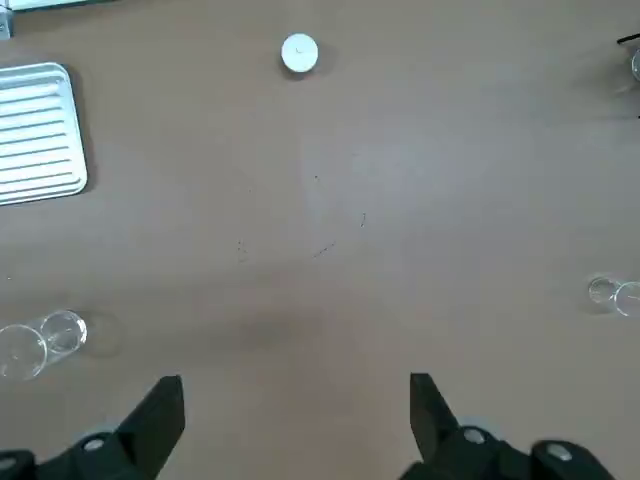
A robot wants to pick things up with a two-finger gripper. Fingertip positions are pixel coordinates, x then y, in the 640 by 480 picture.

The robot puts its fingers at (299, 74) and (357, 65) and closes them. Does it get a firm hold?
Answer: No

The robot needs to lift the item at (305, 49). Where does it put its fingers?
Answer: [[278, 64], [324, 56]]

